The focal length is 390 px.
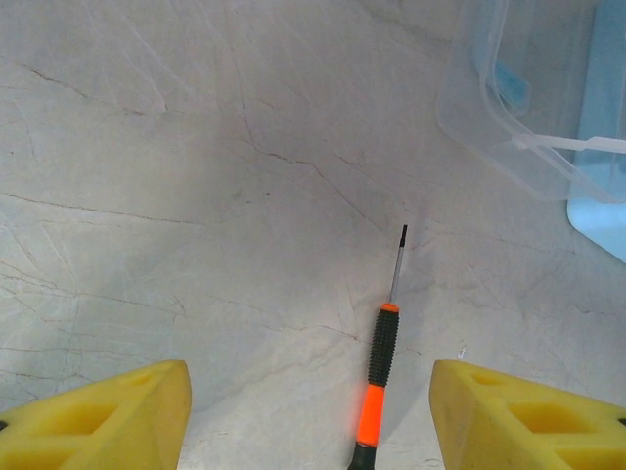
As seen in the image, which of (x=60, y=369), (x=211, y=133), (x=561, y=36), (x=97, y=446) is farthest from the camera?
(x=561, y=36)

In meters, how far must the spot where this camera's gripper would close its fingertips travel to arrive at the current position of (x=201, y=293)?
0.106

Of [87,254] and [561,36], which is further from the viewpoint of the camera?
[561,36]

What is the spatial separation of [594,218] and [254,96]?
0.290 meters

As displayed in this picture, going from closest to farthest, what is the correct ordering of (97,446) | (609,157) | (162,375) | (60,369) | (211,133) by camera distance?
(97,446)
(162,375)
(60,369)
(211,133)
(609,157)

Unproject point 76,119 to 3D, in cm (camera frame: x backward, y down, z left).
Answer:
(-16.6, -5.1, 10.1)

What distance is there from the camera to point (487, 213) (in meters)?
0.284

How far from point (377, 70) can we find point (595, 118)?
8.96 inches

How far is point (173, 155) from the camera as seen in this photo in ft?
0.604

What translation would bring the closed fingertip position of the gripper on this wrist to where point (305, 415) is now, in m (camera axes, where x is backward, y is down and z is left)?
(-0.111, 0.060, 0.002)

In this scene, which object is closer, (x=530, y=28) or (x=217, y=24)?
(x=217, y=24)

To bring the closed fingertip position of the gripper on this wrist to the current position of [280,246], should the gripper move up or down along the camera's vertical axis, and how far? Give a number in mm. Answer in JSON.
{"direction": "up", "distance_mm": 30}

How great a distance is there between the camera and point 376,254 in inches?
9.21

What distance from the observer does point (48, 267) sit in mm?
157

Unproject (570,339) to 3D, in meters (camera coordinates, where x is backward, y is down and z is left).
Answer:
(-0.319, 0.086, -0.221)

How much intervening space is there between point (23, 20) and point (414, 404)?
0.281 meters

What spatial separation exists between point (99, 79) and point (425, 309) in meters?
0.222

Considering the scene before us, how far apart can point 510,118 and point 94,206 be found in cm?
23.1

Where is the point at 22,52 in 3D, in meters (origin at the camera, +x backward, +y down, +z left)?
(-0.159, -0.077, 0.119)

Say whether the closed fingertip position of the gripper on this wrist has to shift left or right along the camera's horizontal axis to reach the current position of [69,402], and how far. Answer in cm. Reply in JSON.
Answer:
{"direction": "left", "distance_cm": 4.4}

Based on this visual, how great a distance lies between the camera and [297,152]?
215 mm

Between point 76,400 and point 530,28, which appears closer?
point 76,400

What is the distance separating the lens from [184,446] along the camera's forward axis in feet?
0.575

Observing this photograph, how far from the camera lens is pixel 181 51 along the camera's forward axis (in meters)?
0.190

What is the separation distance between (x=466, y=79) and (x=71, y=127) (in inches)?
10.26

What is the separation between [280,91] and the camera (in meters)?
0.213

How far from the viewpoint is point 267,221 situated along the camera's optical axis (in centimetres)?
20.4
